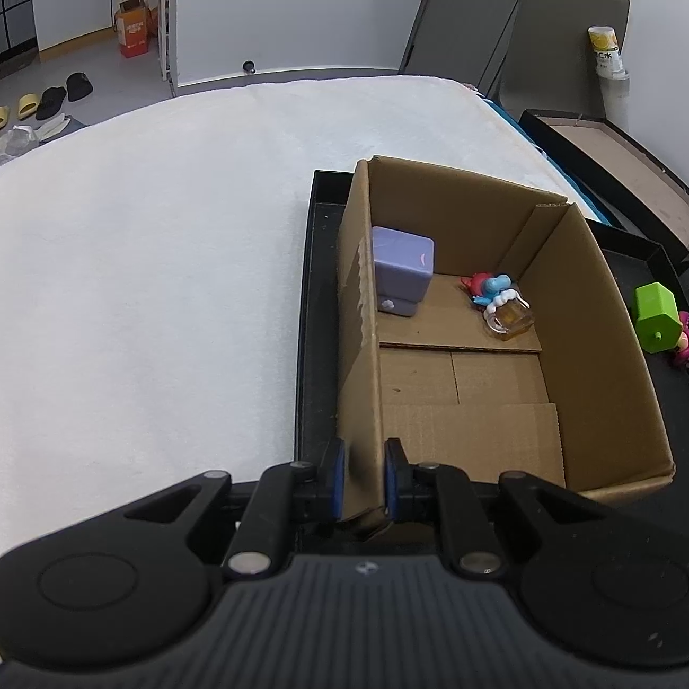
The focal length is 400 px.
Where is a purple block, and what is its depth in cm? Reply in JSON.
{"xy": [402, 270], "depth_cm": 23.8}
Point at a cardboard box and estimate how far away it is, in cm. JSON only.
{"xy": [629, 381], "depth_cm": 18.8}
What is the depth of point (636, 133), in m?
0.69
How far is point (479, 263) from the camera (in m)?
0.29
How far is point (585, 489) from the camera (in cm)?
21.4
